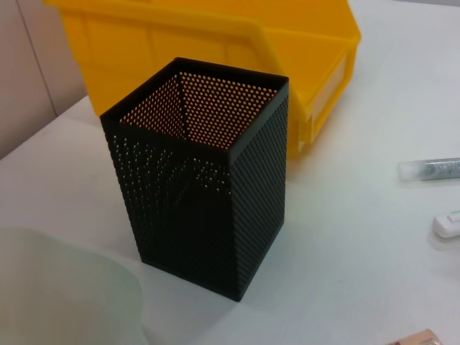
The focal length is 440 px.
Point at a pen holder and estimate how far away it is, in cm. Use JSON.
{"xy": [201, 193], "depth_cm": 20.8}
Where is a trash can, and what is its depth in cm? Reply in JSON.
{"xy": [215, 36], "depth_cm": 28.5}
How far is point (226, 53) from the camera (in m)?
0.291
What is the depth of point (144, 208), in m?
0.239
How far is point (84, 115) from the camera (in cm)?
42.2
